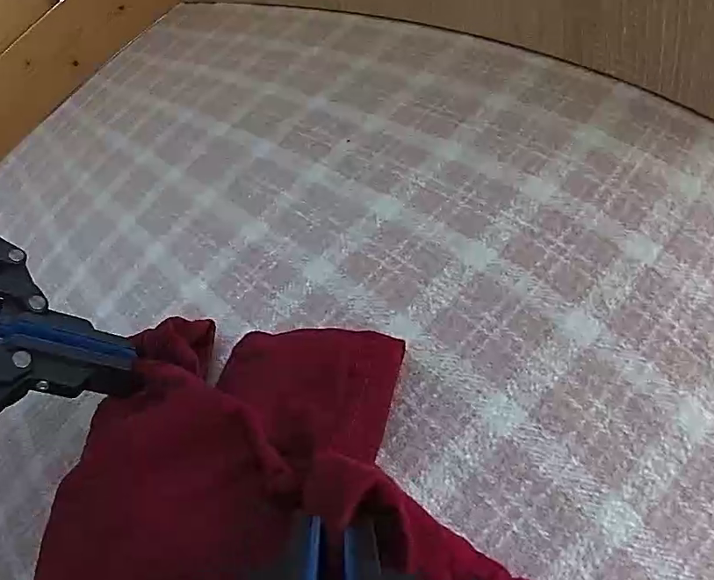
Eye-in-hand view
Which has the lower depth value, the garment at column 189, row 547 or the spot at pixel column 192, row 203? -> garment at column 189, row 547
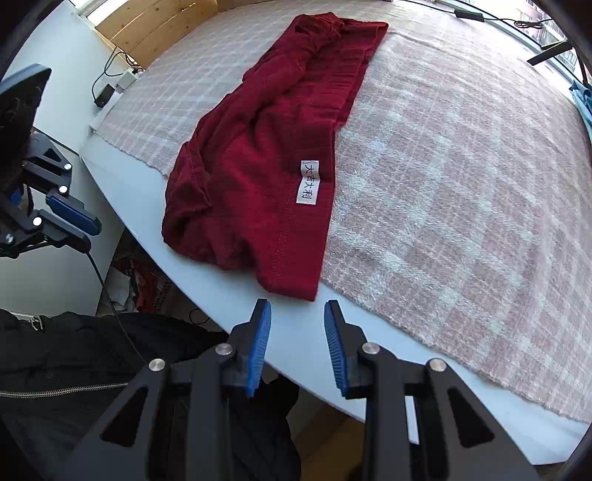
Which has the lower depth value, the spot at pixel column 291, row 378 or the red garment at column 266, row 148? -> spot at pixel column 291, row 378
